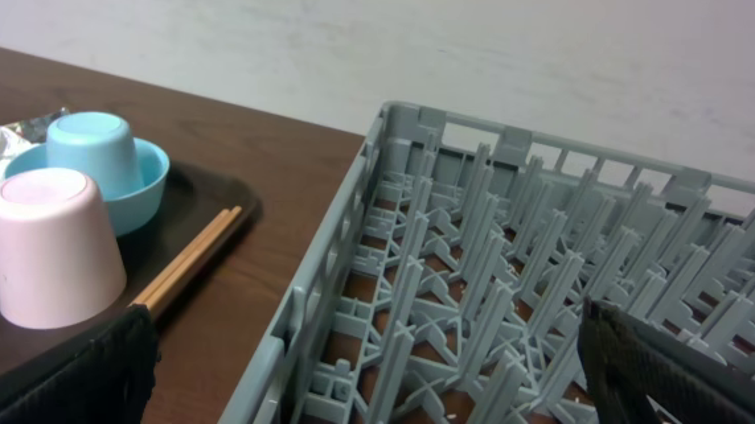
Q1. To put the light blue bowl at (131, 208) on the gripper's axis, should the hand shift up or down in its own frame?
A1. down

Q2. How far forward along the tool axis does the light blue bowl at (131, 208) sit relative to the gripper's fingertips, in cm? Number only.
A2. 22.6

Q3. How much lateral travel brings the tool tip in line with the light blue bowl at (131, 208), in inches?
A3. 7.1 to the left

